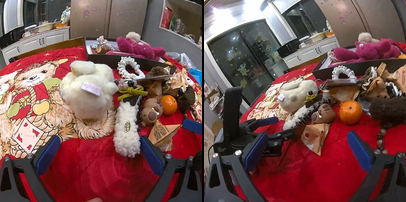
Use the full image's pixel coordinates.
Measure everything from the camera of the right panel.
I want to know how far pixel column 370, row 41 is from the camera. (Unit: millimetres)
It's about 216 mm away.
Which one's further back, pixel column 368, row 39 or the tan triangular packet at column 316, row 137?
Pixel column 368, row 39, by depth.
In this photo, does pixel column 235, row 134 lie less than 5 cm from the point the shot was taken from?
no
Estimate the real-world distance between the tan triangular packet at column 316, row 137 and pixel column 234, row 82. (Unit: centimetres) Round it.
Looks like 174 cm.
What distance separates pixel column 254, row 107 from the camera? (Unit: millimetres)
Maybe 455 mm.
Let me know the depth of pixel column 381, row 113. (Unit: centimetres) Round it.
It's 9 cm away.
